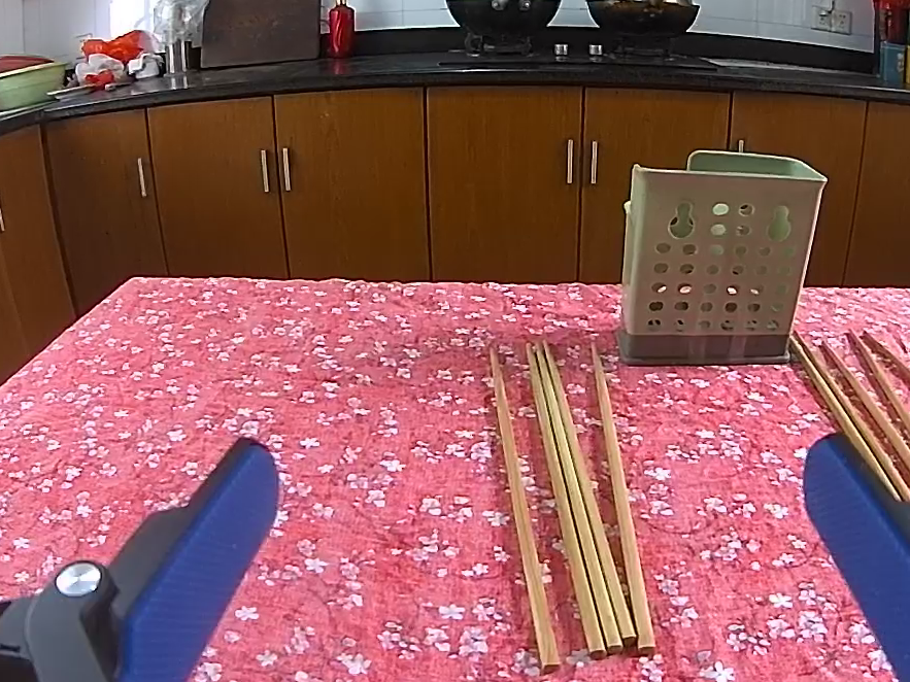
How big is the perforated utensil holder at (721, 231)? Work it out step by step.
Real size ≈ 15.4 cm
Opposite edges: (713, 364), (729, 153)
Apparent size = sqrt((729 - 713)^2 + (364 - 153)^2) = 212 px
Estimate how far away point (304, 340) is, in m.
0.46
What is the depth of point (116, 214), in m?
1.46
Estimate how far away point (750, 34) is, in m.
1.98
